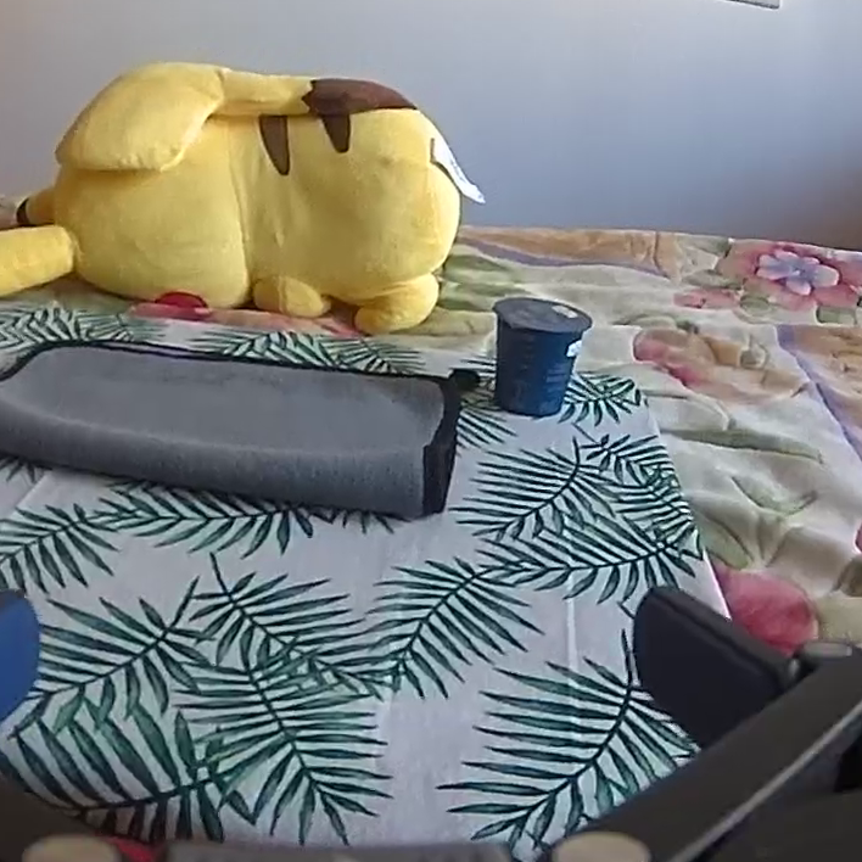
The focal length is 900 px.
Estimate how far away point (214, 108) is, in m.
0.80
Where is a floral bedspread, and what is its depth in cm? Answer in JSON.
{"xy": [854, 505], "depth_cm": 54.6}
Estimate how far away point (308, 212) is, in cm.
78.8
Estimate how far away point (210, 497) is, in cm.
47.8
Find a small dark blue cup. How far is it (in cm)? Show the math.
Pixel: (542, 335)
Edge pixels: (510, 412), (547, 301)
Apparent size = √((547 − 510)² + (412 − 301)²) = 117 px
True size ≈ 8.0 cm
Depth = focal length × true size / apparent size = 900 × 8.0 / 117 = 61.5 cm
